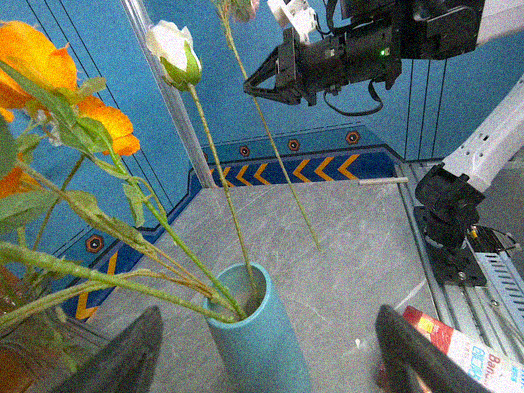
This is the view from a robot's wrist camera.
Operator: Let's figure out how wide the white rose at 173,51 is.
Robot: roughly 3.9 centimeters
